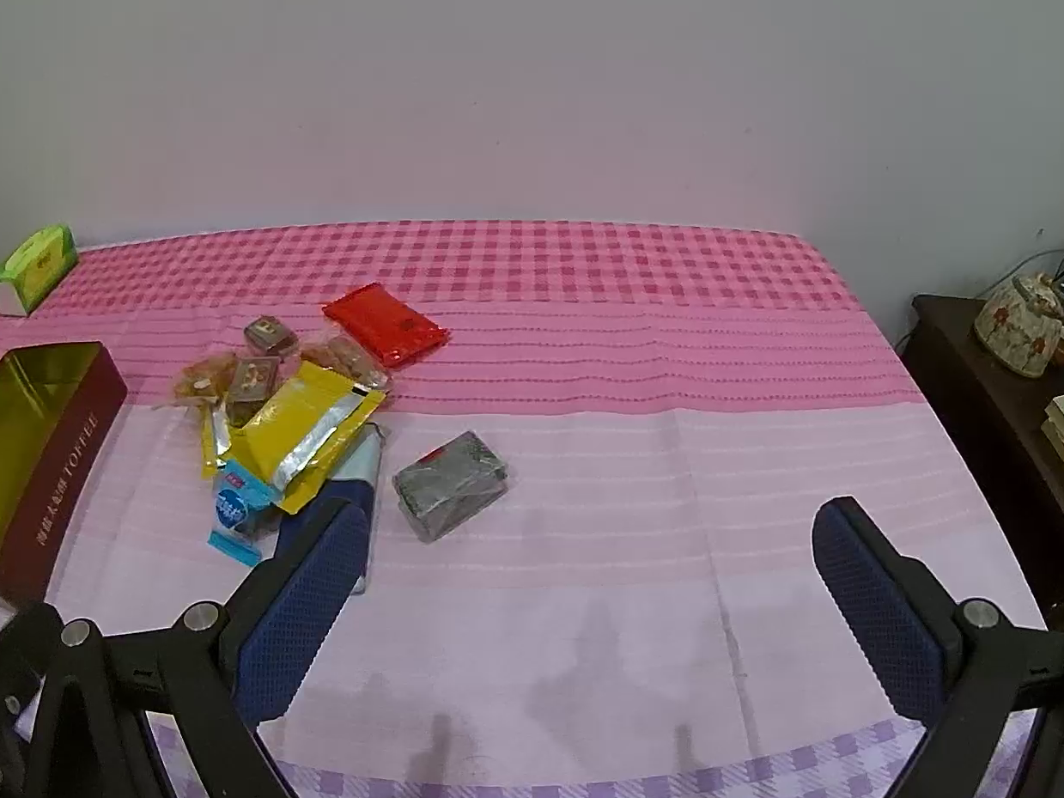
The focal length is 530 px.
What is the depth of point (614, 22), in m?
0.46
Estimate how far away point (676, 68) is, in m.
0.49
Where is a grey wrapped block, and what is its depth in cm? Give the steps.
Position in the image: (452, 483)
Endpoints: (432, 452), (471, 518)
Apparent span = sqrt((471 - 432)^2 + (518 - 452)^2) = 77 px
Physical span: about 4.4 cm
Depth = focal length * physical span / apparent span = 530 * 4.4 / 77 = 30.3 cm
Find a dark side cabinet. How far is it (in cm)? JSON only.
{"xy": [1013, 418], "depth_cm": 48.7}
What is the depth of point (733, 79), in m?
0.50
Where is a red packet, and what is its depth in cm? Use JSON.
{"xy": [387, 324], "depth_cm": 40.8}
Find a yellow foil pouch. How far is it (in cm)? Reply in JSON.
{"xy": [310, 431], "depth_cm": 28.8}
